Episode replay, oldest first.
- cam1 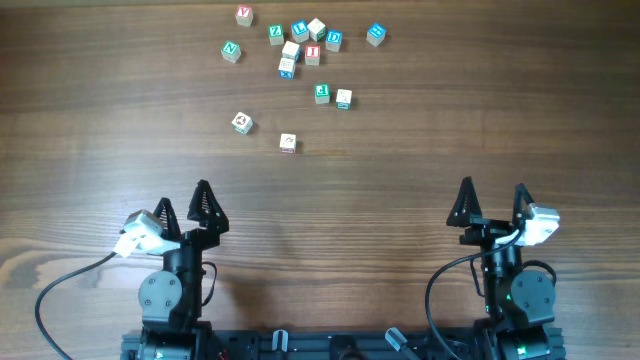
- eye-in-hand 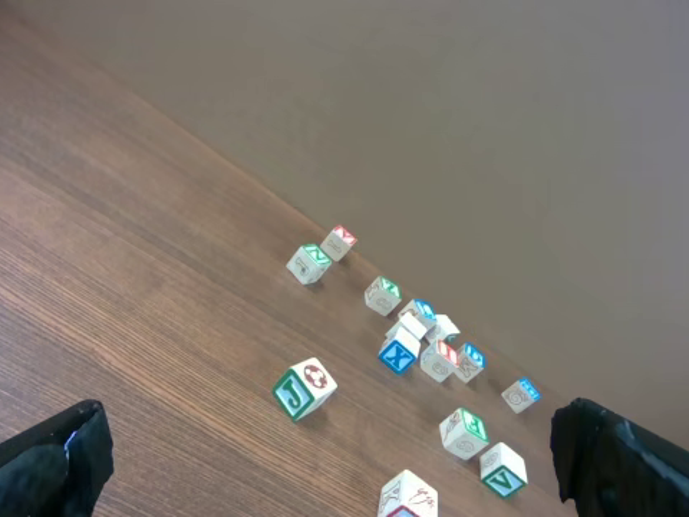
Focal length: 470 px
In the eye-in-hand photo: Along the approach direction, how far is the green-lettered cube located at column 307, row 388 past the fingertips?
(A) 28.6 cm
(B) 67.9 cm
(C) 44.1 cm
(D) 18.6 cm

D

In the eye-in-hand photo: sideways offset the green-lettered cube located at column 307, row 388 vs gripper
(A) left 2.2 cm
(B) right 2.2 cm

A

